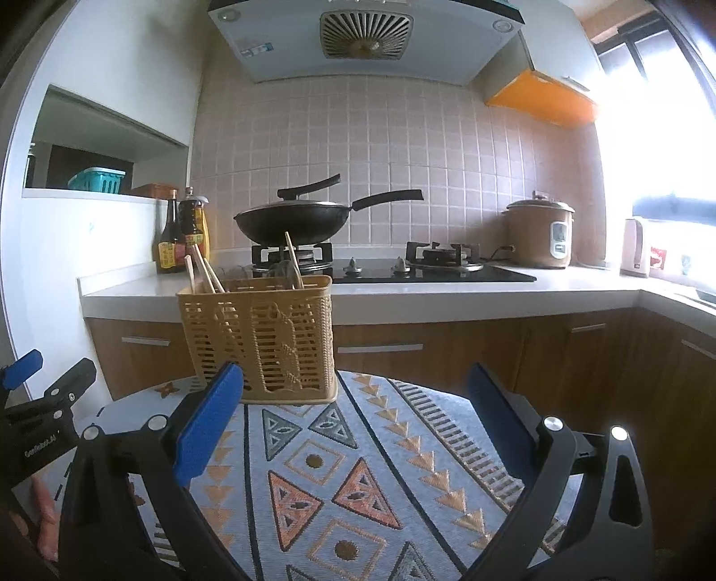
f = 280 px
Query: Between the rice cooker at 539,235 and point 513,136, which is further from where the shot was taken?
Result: point 513,136
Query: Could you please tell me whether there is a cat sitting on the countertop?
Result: No, there is no cat on the countertop.
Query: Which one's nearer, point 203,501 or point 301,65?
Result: point 203,501
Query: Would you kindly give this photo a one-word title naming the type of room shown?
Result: Kitchen
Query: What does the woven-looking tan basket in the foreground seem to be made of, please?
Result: The tan basket seems to be made of plastic.
